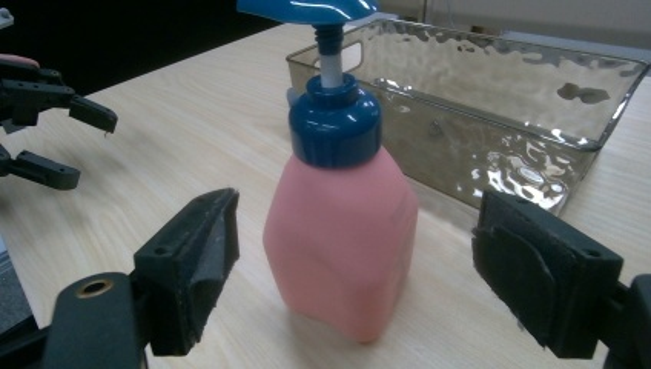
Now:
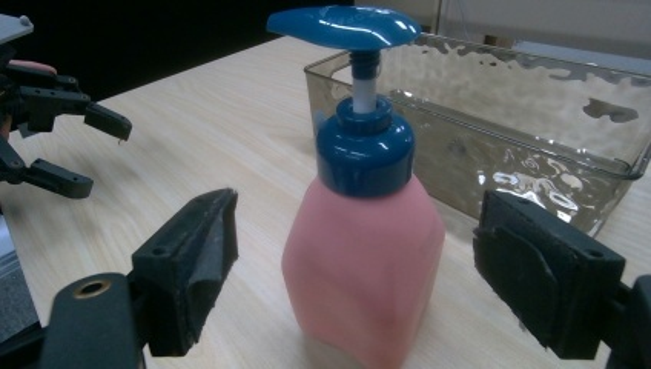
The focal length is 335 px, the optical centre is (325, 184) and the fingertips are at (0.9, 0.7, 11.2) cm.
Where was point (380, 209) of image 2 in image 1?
[350, 179]
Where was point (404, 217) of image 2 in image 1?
[374, 187]
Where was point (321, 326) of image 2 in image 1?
[304, 301]
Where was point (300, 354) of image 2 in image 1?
[285, 328]
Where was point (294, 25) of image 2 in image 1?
[262, 4]
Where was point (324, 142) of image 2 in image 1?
[297, 117]
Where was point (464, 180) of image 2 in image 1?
[442, 161]
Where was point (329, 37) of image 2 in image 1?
[294, 14]
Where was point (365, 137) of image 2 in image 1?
[334, 110]
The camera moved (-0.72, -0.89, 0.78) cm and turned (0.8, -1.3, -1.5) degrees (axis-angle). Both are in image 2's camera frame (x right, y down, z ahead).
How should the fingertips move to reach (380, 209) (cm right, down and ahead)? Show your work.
In image 1: (350, 179)
Lens distortion: small
With the camera's turn undone = (350, 179) rotated by (-0.8, 1.3, 1.5) degrees = (358, 184)
Shift in y = 184 - 209 = -25 px
Pixels from centre = 184 - 184 = 0 px
Depth = (focal length * move down - pixels from centre * move ahead) / shift = (335 * (-0.89) - 0 * 0.78) / (-25) = (-298.15 - 0) / (-25) = -298.15 / (-25) = 11.9 cm
Right of the camera = (x - centre x) * depth / focal length = (380 - 325) * 11.9 / 335 = 2.0 cm
Down from the camera = (y - centre y) * depth / focal length = (209 - 184) * 11.9 / 335 = 0.9 cm
Offset = (right, down, depth) - fingertips = (2.0, 0.9, 11.9) - (0.9, 0.7, 11.2) = (1.1, 0.2, 0.7) cm
If I closed now, would that point be between the fingertips? maybe
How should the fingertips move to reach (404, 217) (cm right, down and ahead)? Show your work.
In image 1: (374, 187)
Lens distortion: small
With the camera's turn undone = (374, 187) rotated by (-0.8, 1.3, 1.5) degrees = (382, 193)
Shift in y = 193 - 217 = -24 px
Pixels from centre = 193 - 184 = 9 px
Depth = (focal length * move down - pixels from centre * move ahead) / shift = (335 * (-0.89) - 9 * 0.78) / (-24) = (-298.15 - 7.02) / (-24) = -305.17 / (-24) = 12.7 cm
Right of the camera = (x - centre x) * depth / focal length = (404 - 325) * 12.7 / 335 = 3.0 cm
Down from the camera = (y - centre y) * depth / focal length = (217 - 184) * 12.7 / 335 = 1.3 cm
Offset = (right, down, depth) - fingertips = (3.0, 1.3, 12.7) - (0.9, 0.7, 11.2) = (2.1, 0.6, 1.5) cm
If I closed now, would that point be between the fingertips? maybe
